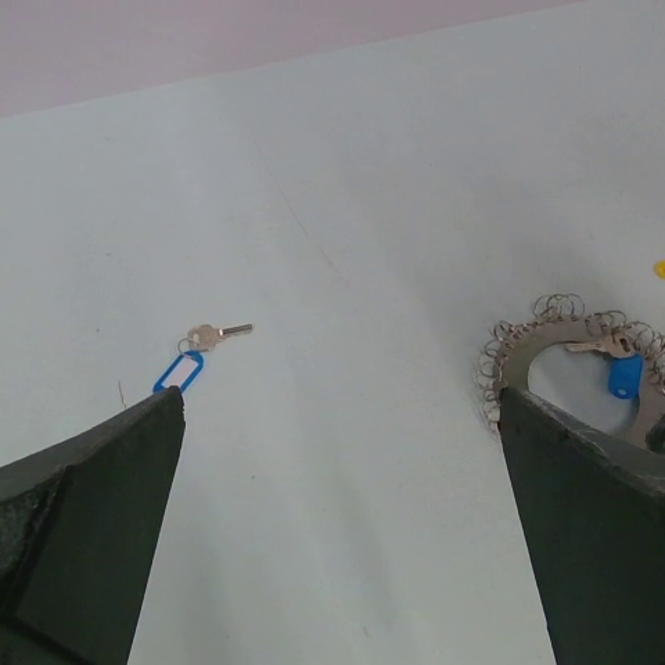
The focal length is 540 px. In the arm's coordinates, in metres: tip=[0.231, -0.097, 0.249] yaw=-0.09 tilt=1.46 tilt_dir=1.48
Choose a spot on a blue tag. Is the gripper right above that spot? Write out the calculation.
Blue tag: at (178, 369)
Going straight down, the gripper lands at: (339, 567)
Gap right in the image ≈ -0.128 m
Gap up in the image ≈ 0.145 m
Image right, in the arm's axes = (cos(yaw), sin(yaw)) = (cos(-0.09), sin(-0.09)) = (0.996, -0.090)
Image up, in the arm's axes = (-sin(yaw), cos(yaw)) = (0.090, 0.996)
Move = gap right × image right + gap up × image up = -0.128 × (0.996, -0.090) + 0.145 × (0.090, 0.996) = (-0.114, 0.156) m
Goal = tip + move = (0.231, -0.097) + (-0.114, 0.156) = (0.117, 0.059) m
Length of the move = √((-0.114)² + 0.156²) = 0.193 m
Lined up (within 0.02 m)? 0.193 ≥ 0.02, so no
